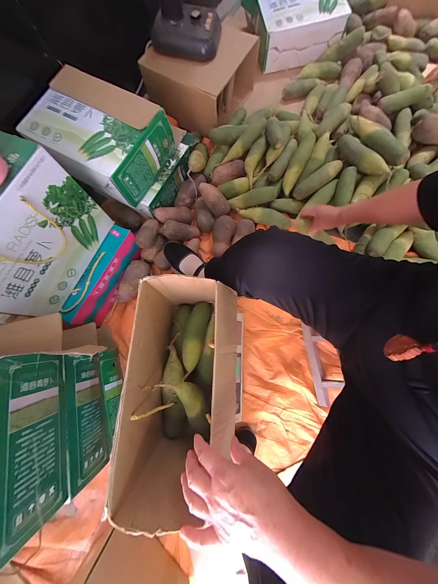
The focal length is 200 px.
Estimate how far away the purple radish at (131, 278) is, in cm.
69.3
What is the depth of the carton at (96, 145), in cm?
61.6
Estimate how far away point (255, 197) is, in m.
0.71
